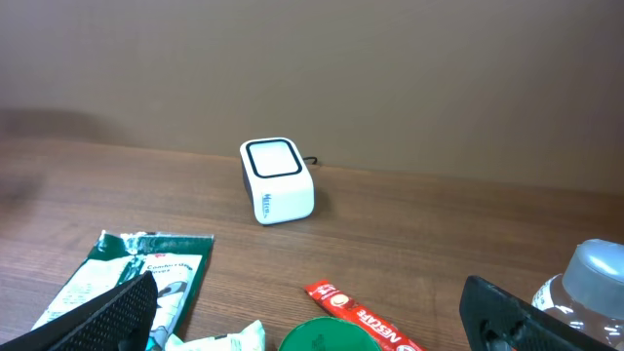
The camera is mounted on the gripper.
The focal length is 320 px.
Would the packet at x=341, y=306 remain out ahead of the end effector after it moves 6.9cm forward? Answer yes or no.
yes

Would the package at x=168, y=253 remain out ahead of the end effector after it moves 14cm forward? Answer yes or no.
yes

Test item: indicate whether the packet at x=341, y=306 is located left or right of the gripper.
right

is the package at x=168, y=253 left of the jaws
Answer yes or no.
yes

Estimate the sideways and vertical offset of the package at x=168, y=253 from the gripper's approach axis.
left: 16.9cm and down: 17.0cm

